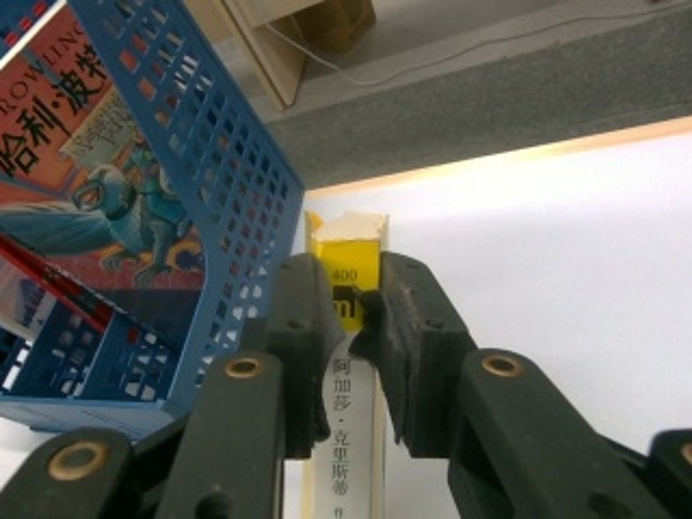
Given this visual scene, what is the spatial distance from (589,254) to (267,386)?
31.6 centimetres

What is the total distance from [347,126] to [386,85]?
21.5cm

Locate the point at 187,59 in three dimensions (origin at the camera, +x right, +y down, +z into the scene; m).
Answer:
(-0.113, -0.142, 0.324)

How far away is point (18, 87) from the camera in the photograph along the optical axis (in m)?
0.267

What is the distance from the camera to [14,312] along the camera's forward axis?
0.352 metres

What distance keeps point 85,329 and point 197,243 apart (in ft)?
0.441

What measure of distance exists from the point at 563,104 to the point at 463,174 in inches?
42.62

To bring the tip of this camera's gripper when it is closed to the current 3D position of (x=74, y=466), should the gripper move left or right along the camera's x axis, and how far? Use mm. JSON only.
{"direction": "left", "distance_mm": 31}

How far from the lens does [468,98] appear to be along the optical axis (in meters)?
1.469

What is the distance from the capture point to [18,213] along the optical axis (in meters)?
0.268

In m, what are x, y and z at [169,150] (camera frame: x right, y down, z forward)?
(-0.115, -0.071, 0.298)

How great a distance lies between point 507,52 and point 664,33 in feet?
1.303

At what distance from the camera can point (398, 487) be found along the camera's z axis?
0.944 ft

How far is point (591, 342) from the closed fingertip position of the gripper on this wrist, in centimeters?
24.0

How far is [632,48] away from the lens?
4.401 feet

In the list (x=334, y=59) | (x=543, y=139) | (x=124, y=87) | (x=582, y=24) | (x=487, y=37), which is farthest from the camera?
(x=334, y=59)

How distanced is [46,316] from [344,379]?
373 mm

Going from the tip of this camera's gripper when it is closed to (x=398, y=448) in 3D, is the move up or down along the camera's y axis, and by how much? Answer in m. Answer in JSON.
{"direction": "down", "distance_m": 0.113}

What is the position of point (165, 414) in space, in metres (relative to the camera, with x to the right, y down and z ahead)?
(-0.110, 0.094, 0.276)

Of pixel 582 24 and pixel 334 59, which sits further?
pixel 334 59

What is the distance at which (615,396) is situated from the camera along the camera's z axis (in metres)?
0.275

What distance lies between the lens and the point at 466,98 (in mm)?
1475

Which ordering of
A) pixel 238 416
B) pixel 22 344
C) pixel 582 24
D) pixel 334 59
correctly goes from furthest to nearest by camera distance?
pixel 334 59
pixel 582 24
pixel 22 344
pixel 238 416

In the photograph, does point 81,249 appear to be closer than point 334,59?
Yes

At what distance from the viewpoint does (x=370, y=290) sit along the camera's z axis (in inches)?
4.53

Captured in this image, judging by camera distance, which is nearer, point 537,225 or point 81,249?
point 81,249

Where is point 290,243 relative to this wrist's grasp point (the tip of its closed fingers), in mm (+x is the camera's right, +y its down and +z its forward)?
(-51, -22, 323)
